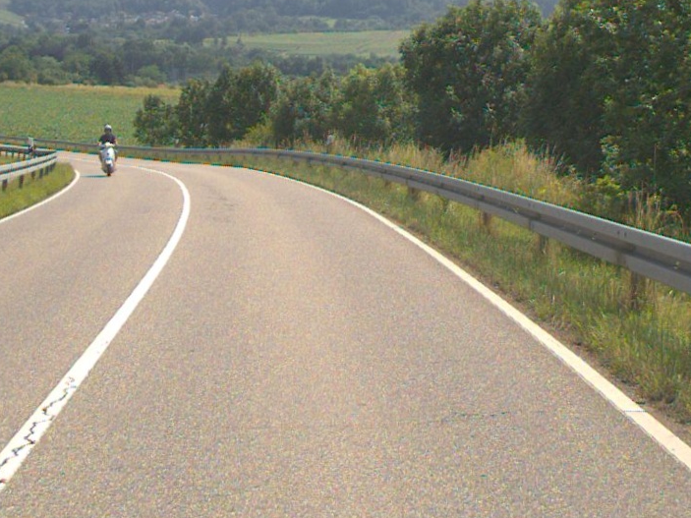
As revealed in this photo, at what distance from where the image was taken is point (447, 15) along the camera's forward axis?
48436 millimetres

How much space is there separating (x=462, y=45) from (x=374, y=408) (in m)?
39.8

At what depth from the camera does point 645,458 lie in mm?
7264

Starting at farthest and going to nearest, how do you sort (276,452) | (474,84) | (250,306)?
(474,84) > (250,306) > (276,452)

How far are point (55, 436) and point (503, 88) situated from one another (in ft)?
130

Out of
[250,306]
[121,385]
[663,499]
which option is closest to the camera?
[663,499]

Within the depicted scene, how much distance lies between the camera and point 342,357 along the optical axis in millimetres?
10350

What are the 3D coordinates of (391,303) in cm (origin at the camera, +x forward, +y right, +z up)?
(1339, 38, -35)

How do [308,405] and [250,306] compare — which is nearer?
[308,405]

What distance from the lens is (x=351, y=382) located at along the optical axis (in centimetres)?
938

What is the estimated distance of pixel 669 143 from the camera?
1969 centimetres

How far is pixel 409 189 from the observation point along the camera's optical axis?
28.1 meters

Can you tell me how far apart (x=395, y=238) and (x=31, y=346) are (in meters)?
10.5

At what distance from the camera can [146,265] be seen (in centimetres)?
1743

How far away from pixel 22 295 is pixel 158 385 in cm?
545

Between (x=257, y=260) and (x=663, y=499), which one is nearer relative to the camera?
(x=663, y=499)

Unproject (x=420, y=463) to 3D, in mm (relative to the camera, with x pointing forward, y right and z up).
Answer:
(7108, 329, -856)

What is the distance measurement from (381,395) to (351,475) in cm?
195

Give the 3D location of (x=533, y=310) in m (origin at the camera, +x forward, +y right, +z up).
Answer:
(12.72, 1.50, -0.39)

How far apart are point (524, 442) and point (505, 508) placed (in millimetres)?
1262

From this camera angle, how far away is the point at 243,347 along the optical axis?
35.5 ft

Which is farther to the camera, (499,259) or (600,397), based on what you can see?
(499,259)

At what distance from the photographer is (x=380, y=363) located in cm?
1005
